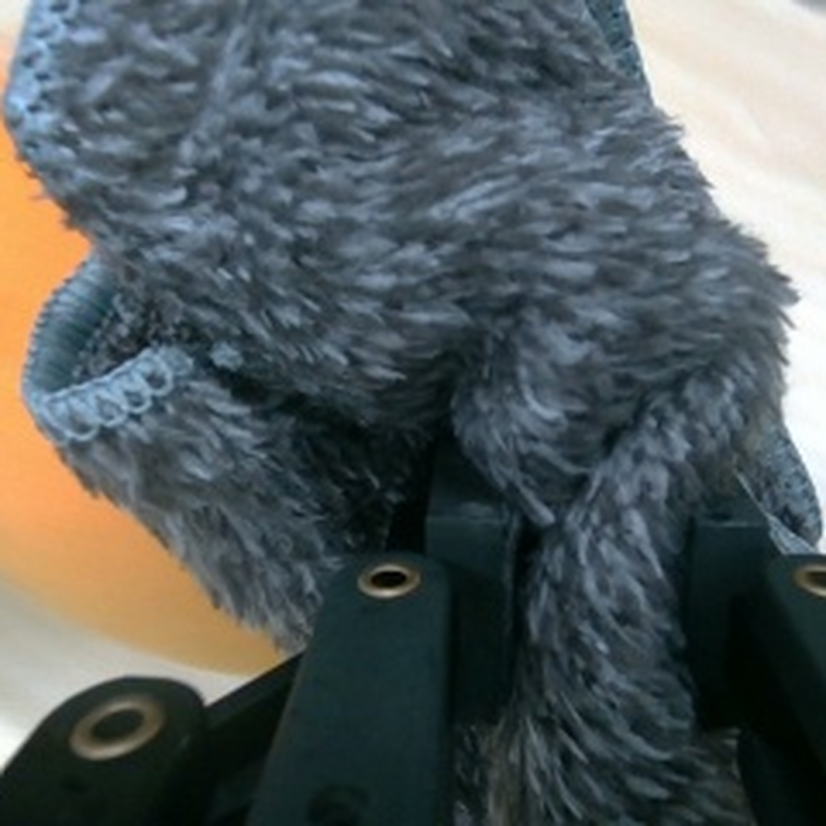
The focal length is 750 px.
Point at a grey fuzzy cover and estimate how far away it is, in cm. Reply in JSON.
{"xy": [376, 187], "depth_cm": 7.2}
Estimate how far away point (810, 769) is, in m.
0.060
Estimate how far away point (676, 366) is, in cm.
7.7
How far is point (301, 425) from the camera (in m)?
0.083
